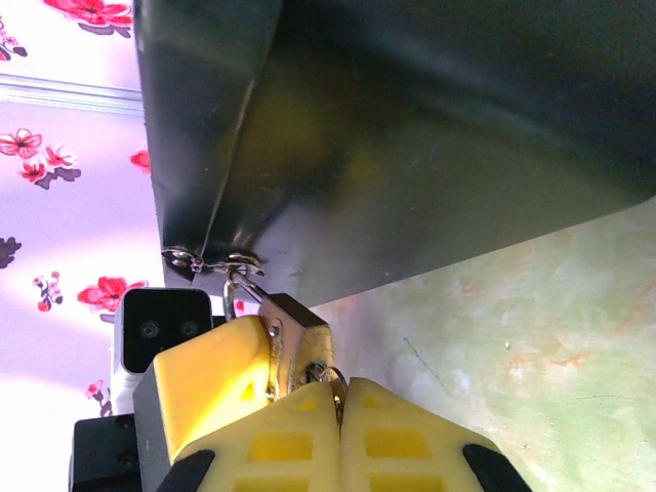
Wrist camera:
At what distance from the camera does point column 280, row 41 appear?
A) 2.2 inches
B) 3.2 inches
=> A) 2.2 inches
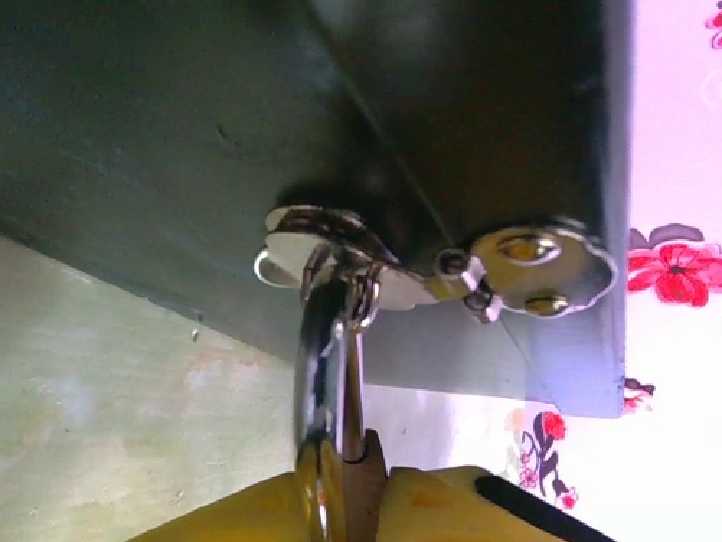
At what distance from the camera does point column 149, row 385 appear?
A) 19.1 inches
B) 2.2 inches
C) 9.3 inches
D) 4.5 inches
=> D) 4.5 inches
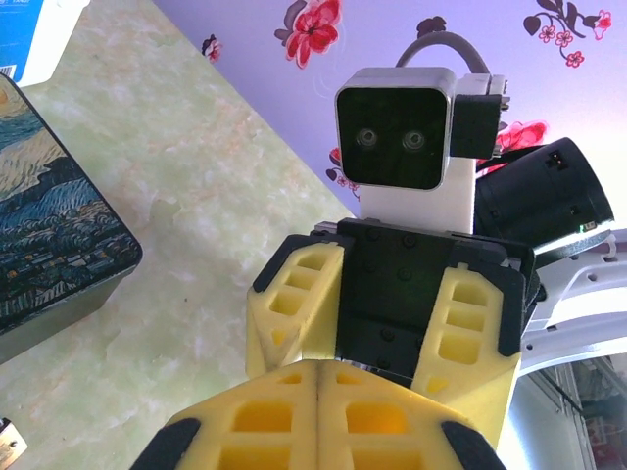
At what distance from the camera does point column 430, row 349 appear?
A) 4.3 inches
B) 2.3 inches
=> A) 4.3 inches
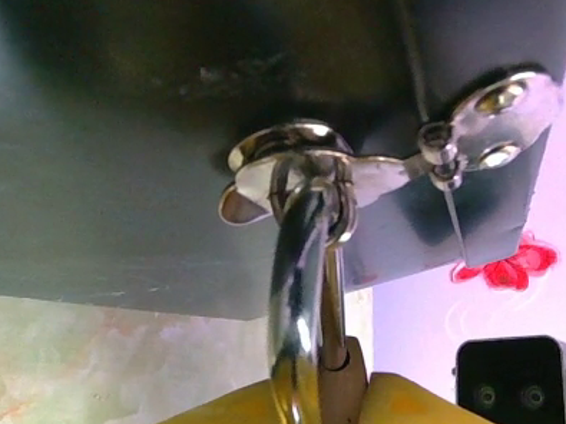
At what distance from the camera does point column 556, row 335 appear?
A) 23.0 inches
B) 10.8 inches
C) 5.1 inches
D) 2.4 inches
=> A) 23.0 inches
